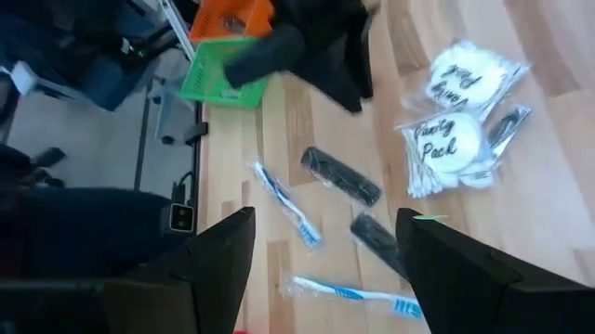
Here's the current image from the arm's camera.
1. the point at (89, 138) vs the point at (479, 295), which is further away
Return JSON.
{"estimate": "point at (89, 138)"}
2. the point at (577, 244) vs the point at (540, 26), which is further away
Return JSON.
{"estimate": "point at (540, 26)"}
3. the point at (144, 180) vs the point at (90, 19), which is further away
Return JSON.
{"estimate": "point at (144, 180)"}
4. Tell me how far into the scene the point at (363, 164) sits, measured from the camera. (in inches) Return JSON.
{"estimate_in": 15}
